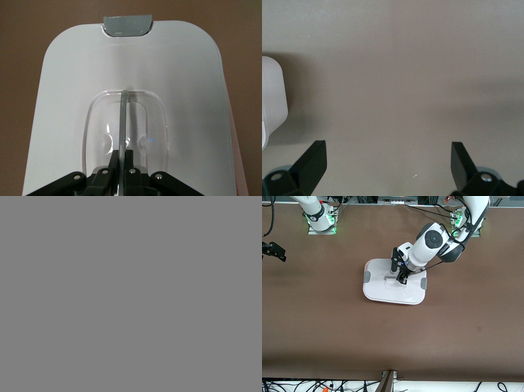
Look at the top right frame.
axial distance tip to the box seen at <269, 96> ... 0.314m
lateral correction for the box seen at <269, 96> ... left
